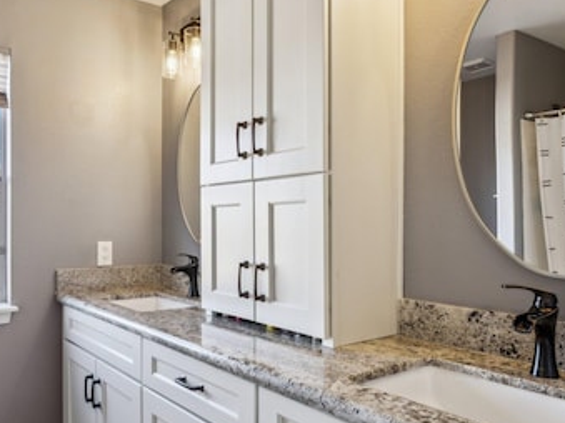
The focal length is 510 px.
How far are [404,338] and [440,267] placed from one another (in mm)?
241

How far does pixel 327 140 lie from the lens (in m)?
1.45

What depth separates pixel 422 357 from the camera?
136 centimetres

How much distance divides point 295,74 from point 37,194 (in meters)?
1.50

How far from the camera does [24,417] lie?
2269 mm

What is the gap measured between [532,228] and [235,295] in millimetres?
882

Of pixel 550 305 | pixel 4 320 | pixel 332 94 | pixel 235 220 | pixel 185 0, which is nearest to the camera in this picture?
pixel 550 305

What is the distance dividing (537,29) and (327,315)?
2.92 feet

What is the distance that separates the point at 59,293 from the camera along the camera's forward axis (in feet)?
7.75

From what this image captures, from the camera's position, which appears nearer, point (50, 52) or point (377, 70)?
point (377, 70)

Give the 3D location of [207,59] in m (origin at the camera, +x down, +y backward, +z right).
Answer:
(-0.55, -1.86, -0.28)

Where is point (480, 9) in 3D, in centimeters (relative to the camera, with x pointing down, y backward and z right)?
(-53, -147, 51)

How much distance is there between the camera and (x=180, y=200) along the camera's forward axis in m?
2.56

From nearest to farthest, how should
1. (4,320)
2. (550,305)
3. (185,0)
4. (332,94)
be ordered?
(550,305), (332,94), (4,320), (185,0)

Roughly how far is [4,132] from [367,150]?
174 centimetres

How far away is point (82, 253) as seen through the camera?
2484 millimetres

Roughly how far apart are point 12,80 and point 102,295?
1096 millimetres

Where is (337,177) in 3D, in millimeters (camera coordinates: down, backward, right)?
(-92, -1463, 145)

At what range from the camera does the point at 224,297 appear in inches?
69.4

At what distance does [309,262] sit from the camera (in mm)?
1479

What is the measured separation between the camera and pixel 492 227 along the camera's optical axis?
143 centimetres

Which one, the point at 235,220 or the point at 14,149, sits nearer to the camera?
the point at 235,220

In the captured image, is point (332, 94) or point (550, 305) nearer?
point (550, 305)
